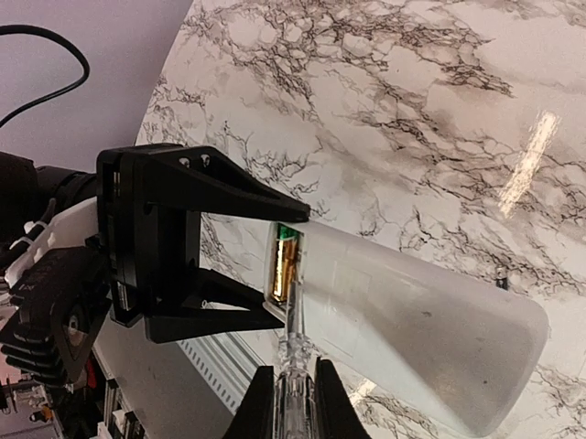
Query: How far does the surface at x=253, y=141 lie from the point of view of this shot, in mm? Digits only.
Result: 375
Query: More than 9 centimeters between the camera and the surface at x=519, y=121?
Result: yes
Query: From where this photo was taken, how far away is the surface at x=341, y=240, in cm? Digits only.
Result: 13.1
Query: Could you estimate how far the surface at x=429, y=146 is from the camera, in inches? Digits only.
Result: 9.9
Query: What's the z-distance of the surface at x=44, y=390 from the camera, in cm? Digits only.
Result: 195.2
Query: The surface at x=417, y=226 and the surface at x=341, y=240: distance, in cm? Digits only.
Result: 15.6
